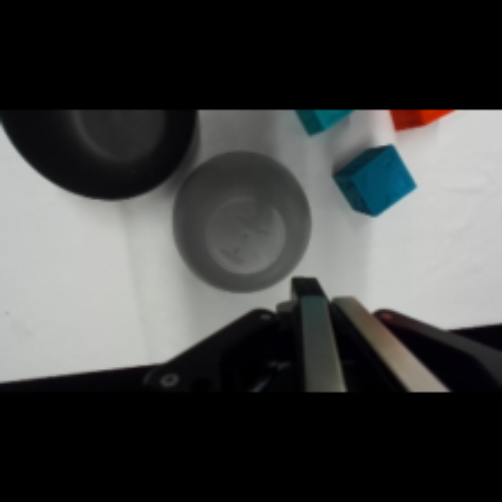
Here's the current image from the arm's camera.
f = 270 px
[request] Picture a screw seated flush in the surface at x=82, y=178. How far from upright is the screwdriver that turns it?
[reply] Approximately 67°
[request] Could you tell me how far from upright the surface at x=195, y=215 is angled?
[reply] Approximately 49°
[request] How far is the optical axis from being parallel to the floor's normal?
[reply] Approximately 15°
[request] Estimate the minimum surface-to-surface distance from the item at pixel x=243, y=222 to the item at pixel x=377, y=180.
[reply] Approximately 0.041 meters
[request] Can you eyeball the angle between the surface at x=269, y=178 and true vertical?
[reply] Approximately 46°
